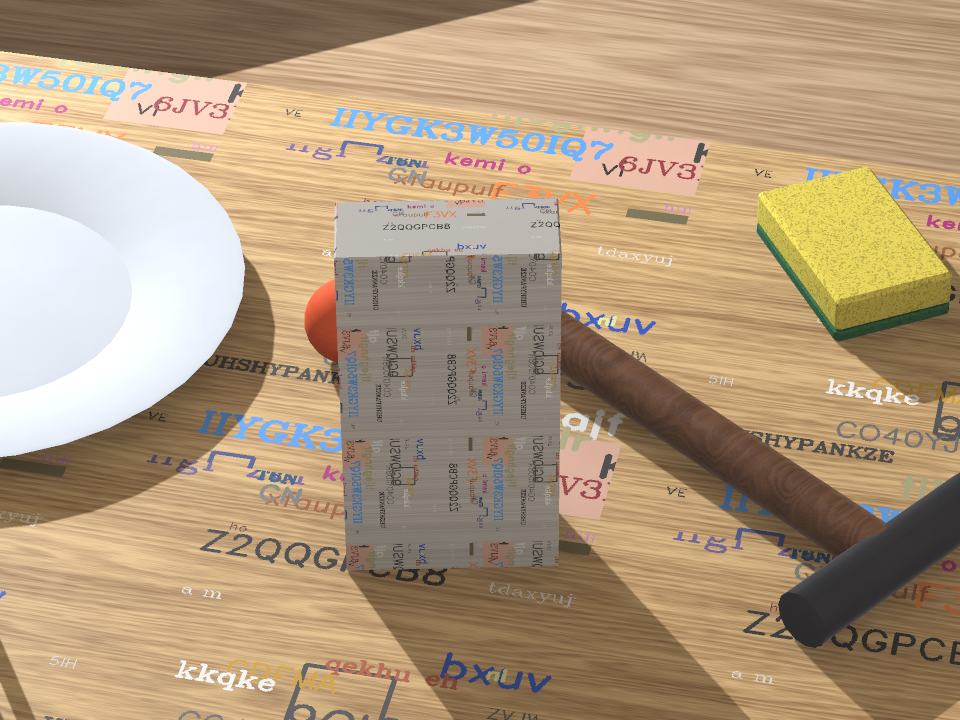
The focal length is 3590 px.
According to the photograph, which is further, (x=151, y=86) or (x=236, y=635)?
(x=151, y=86)

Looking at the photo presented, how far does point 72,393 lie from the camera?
64.50 inches

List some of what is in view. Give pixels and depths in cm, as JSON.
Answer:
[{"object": "box", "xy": [449, 382], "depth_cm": 149.3}]

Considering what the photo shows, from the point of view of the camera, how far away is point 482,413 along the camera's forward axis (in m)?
1.504

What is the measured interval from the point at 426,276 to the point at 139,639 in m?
0.210

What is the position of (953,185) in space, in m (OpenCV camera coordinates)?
(0.234, -0.086, 1.771)

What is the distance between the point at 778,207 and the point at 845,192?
0.035m

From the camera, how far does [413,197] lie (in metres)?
1.766

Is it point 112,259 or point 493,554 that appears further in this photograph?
point 112,259

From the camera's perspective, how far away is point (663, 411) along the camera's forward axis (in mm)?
1608

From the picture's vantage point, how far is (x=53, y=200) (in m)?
1.756

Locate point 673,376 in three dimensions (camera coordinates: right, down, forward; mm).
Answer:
(90, 8, 1660)

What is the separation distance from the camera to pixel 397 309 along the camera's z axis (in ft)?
4.813

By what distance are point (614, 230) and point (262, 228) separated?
6.74 inches

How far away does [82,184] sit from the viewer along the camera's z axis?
1.759 m

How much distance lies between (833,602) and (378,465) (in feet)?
0.658

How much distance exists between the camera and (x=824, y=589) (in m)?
1.512

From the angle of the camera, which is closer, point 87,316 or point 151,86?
point 87,316
